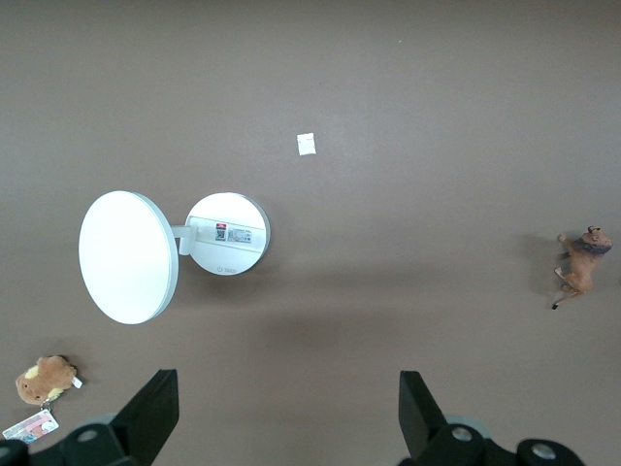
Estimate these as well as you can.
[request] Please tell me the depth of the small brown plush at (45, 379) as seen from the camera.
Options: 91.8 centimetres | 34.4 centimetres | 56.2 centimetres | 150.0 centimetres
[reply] 56.2 centimetres
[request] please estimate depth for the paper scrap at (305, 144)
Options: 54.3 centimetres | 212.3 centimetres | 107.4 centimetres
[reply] 54.3 centimetres
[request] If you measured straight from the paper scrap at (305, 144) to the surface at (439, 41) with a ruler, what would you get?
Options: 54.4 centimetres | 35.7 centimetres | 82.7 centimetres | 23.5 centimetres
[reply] 23.5 centimetres
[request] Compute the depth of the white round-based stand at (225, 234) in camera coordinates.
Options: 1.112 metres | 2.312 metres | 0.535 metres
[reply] 0.535 metres
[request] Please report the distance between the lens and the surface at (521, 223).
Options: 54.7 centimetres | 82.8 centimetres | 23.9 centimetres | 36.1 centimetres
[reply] 54.7 centimetres
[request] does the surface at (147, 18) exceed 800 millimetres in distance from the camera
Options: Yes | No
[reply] No
